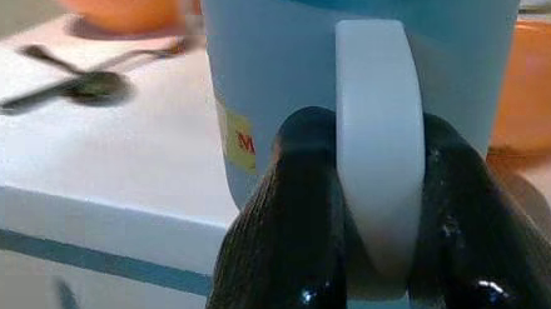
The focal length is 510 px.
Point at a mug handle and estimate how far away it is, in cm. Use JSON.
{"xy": [380, 108], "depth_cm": 7.3}
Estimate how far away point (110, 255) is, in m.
0.303
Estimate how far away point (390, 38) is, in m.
0.091
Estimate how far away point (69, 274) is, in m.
0.327
